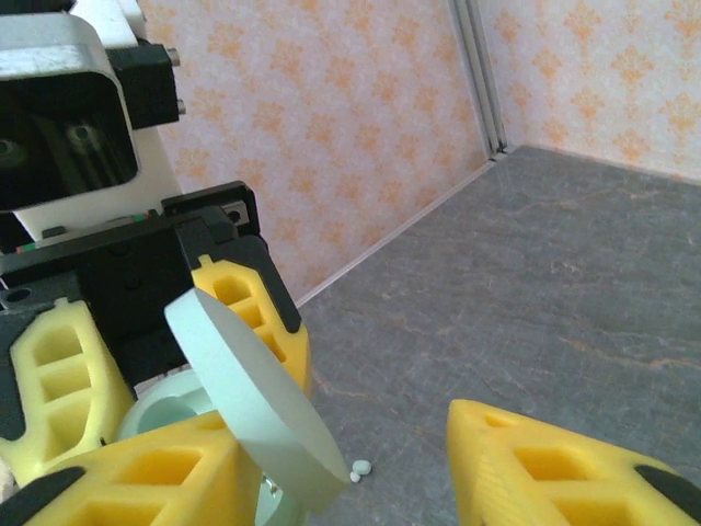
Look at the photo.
The lid at (274, 421) is on the left or the right of the end effector?
=> left
What's the depth to the lid at (274, 421)? [inches] No need to be exact.
=> 3 in
